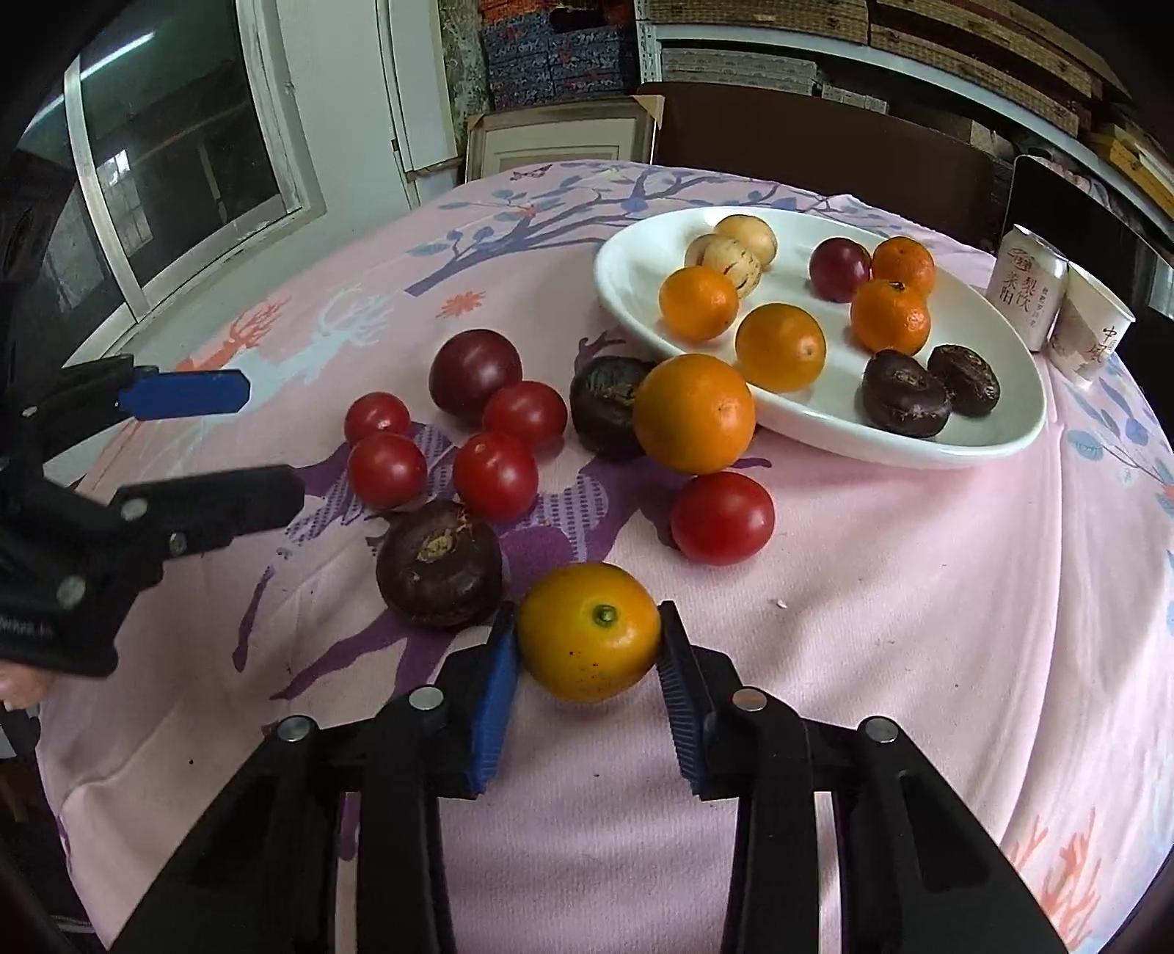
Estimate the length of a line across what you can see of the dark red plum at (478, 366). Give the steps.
Actual size ≈ 3.9 cm
Endpoints: (437, 406), (507, 339)
Size in the image = √((507 - 437)² + (406 - 339)²) = 97 px
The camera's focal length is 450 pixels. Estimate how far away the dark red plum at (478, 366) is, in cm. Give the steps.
Depth = focal length × actual size / size in the image = 450 × 3.9 / 97 = 18.1 cm
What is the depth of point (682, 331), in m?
0.193
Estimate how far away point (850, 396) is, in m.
0.173
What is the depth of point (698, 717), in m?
0.075
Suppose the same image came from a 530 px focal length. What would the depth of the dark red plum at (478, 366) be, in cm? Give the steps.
Depth = focal length × actual size / size in the image = 530 × 3.9 / 97 = 21.3 cm
